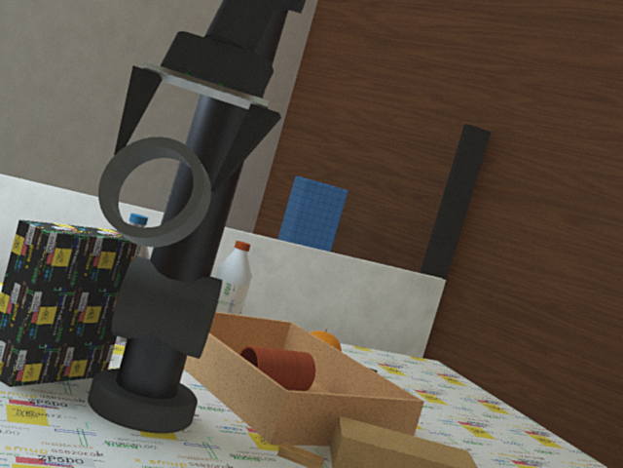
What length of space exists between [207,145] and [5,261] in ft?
2.444

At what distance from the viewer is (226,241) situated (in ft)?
5.691

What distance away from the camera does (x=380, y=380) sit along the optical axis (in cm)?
127.5

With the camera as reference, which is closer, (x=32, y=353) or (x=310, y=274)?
(x=32, y=353)

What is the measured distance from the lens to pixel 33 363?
101.3 cm

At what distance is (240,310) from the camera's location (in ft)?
4.989

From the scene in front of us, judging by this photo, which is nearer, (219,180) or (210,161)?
(219,180)

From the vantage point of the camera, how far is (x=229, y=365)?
1167 millimetres

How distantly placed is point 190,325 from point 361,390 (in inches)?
16.98

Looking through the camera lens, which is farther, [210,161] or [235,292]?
[235,292]

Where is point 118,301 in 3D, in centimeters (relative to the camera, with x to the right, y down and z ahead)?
(-23.7, 8.3, 96.8)

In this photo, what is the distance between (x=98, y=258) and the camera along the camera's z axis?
41.54 inches

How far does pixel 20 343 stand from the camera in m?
0.987

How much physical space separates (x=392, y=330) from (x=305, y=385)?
2.264 feet

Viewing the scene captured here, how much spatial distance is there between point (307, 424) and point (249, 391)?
3.77 inches

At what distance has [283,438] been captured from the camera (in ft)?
3.482

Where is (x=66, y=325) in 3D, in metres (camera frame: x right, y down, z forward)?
(-0.322, 0.120, 1.041)
